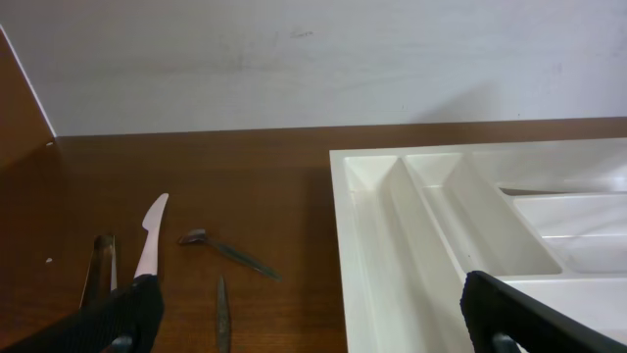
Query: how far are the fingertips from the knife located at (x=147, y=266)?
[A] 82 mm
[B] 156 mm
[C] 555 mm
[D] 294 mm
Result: D
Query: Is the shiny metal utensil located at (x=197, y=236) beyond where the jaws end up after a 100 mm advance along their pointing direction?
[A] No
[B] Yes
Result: B
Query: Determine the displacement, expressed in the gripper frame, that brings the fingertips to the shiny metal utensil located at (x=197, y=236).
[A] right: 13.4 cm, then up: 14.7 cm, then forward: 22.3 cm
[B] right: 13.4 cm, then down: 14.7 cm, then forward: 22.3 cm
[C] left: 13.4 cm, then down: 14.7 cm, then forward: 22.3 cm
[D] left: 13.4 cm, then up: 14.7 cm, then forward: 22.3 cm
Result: C
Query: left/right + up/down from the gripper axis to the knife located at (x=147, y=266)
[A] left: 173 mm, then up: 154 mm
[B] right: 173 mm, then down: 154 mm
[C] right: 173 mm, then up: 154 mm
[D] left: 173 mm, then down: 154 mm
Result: D
